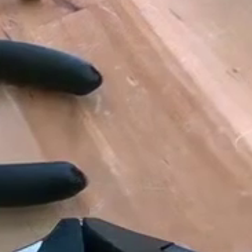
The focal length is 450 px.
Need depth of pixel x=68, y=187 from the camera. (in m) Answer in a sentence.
It's about 0.132 m away.
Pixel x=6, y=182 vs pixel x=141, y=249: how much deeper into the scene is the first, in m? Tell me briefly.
Looks like 0.046 m.
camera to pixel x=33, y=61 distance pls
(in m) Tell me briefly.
Close to 0.153 m.
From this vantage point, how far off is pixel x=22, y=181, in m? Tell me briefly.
Maybe 0.130 m.
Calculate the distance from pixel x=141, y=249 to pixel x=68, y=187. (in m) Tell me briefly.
approx 0.054 m
